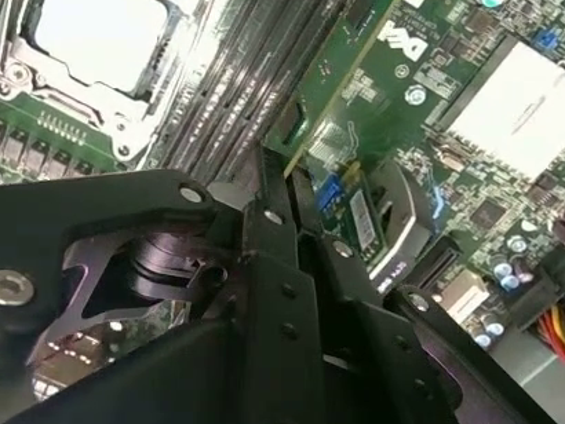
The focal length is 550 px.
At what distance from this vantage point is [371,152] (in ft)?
0.773

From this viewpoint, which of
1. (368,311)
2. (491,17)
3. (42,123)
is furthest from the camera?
(42,123)

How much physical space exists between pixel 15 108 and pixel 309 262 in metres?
0.161

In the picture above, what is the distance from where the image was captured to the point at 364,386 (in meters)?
0.092

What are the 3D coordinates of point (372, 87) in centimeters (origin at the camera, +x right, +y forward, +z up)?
(3.6, 22.1, 5.0)

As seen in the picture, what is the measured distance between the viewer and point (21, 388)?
0.070m

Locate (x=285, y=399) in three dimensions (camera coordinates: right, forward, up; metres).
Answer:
(0.000, 0.073, -0.025)

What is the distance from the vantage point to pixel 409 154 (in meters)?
0.236

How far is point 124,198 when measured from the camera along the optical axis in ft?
0.342

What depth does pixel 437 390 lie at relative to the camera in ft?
0.299

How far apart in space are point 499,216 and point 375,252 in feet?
0.320

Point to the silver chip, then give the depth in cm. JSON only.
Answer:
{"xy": [101, 21], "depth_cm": 20.0}

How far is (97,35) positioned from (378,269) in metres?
0.135

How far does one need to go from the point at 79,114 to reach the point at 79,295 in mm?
148

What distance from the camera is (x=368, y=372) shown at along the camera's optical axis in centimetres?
9.3

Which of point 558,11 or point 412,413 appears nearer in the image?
point 412,413

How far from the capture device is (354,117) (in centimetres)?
22.8
